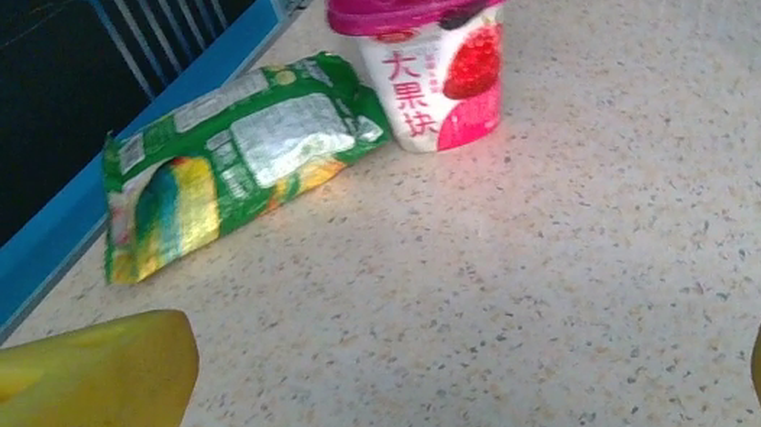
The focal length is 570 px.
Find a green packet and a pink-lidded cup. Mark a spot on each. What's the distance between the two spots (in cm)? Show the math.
Green packet: pixel (232, 154), depth ≈ 30.7 cm
Pink-lidded cup: pixel (424, 31), depth ≈ 26.9 cm
Offset across the image ≈ 12.3 cm
Depth offset = 30.7 - 26.9 = 3.8 cm
Distance = √(offset across the image² + depth offset²) = √(12.3² + 3.8²) = 12.9 cm
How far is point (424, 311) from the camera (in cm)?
25.0
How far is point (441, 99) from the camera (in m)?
0.302
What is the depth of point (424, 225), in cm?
29.0
